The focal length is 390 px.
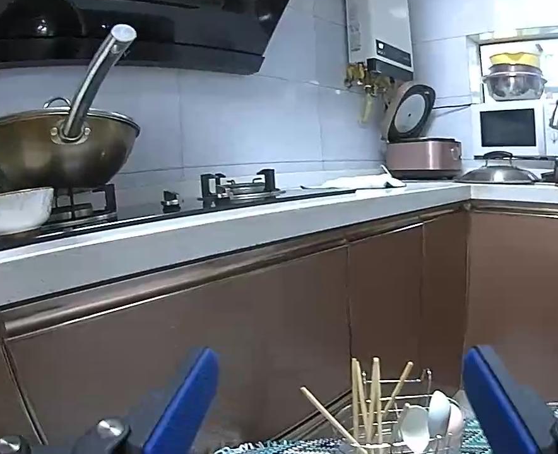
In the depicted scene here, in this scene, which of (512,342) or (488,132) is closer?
(512,342)

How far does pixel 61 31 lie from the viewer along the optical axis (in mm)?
721

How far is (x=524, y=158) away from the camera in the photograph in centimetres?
134.1

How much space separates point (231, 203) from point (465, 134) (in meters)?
1.318

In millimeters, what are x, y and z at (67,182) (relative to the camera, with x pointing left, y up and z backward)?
(348, 74, -565)

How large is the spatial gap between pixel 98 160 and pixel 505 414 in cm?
63.0

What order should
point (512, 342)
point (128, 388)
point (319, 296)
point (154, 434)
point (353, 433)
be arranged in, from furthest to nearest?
point (512, 342) → point (319, 296) → point (128, 388) → point (353, 433) → point (154, 434)

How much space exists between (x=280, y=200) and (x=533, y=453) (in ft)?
2.118

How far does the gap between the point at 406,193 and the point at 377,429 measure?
548 mm

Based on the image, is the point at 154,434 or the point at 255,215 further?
the point at 255,215

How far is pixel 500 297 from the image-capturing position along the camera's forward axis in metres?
1.024

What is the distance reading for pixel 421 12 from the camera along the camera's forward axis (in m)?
1.605

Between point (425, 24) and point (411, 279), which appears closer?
point (411, 279)

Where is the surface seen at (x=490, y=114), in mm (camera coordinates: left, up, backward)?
(-893, 500, -1442)

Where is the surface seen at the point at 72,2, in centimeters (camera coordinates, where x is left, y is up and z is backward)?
(49.3, 50.5, -68.5)

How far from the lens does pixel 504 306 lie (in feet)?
3.344

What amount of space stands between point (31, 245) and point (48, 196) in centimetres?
8.5

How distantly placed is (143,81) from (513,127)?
1.397 m

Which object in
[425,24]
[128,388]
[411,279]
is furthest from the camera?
[425,24]

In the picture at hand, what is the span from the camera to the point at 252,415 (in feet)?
1.832

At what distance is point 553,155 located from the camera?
123.1 cm

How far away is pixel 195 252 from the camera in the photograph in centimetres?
47.8

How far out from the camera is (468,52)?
1490 millimetres
